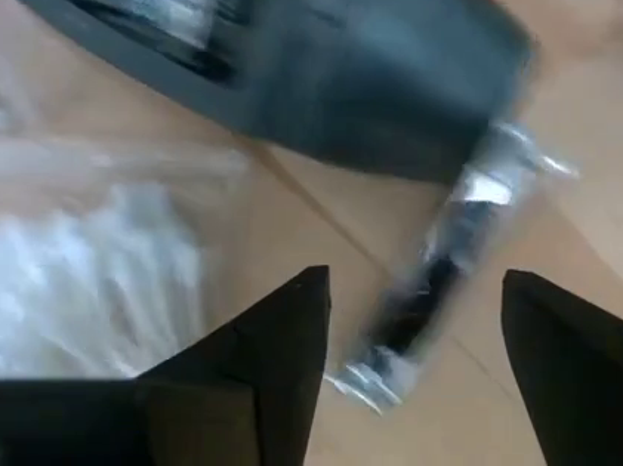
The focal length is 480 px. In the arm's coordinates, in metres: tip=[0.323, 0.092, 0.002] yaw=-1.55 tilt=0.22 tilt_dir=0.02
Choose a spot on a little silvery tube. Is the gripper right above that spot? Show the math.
Little silvery tube: at (440, 277)
Where the gripper would land: (413, 264)
Gap right in the picture ≈ 0.007 m
Gap up in the picture ≈ -0.003 m
Picture right, in the arm's axes = (cos(yaw), sin(yaw)) = (cos(-1.55), sin(-1.55)) = (0.021, -1.000)
Picture up, in the arm's axes = (-sin(yaw), cos(yaw)) = (1.000, 0.021)
Move = gap right × picture right + gap up × picture up = 0.007 × (0.021, -1.000) + (-0.003) × (1.000, 0.021) = (-0.003, -0.007) m
New position = tip + move = (0.323, 0.092) + (-0.003, -0.007) = (0.320, 0.085) m
Length of the move = √((-0.003)² + (-0.007)²) = 0.008 m
Lined up (within 0.02 m)? 0.008 < 0.02, so yes
